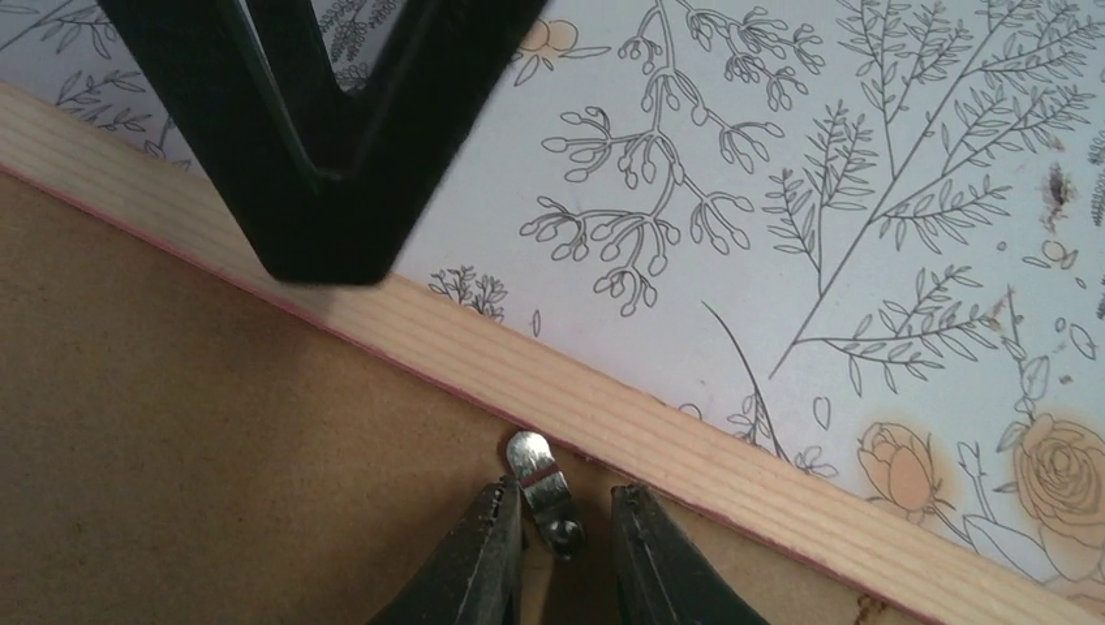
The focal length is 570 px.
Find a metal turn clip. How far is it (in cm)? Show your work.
Location: (530, 461)
Opposite edges: (519, 432), (574, 553)
Size in pixels = √((574 − 519)² + (553 − 432)²) = 133 px
Physical size ≈ 2.3 cm
Distance = focal length × physical size ÷ size in pixels = 570 × 2.3 ÷ 133 = 9.9 cm
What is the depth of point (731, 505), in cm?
10.2
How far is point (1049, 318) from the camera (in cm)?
13.6
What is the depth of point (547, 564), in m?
0.100
